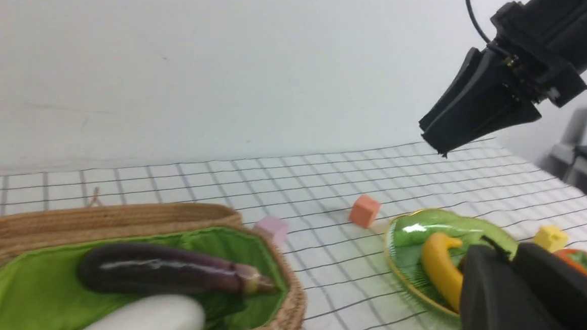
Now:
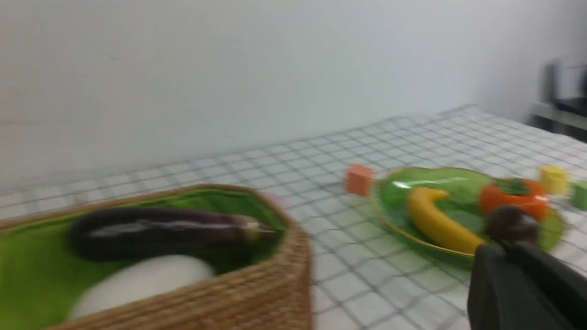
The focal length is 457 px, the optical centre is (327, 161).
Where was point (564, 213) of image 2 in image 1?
hidden
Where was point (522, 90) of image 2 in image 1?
[546, 131]
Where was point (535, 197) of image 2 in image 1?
hidden
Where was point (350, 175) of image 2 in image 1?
[358, 205]
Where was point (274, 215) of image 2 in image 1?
[278, 269]
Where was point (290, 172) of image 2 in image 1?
[300, 190]
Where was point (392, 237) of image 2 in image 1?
[387, 283]
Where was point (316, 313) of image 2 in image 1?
out of view
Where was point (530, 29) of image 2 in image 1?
hidden
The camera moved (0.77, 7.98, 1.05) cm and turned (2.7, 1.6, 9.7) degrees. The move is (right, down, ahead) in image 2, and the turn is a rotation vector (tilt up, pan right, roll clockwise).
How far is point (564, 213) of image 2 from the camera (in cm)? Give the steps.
Same point in image 1: hidden, so can't triangulate
Estimated depth ≈ 70.1 cm
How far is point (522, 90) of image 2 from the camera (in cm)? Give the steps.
Same point in image 1: (546, 131)
Lens distortion: small
Without the rotation = (546, 131) rotated by (-2.7, -1.6, -9.7) degrees = (524, 118)
Disparity in y = 118 − 90 = 28 px
Pixels from centre = 118 − 161 = -43 px
Depth = (focal length × move down − pixels from centre × move ahead) / disparity = (457 × 7.98 − (-43) × 1.05) / 28 = (3646.86 − (-45.15)) / 28 = 3692.01 / 28 = 131.9 cm
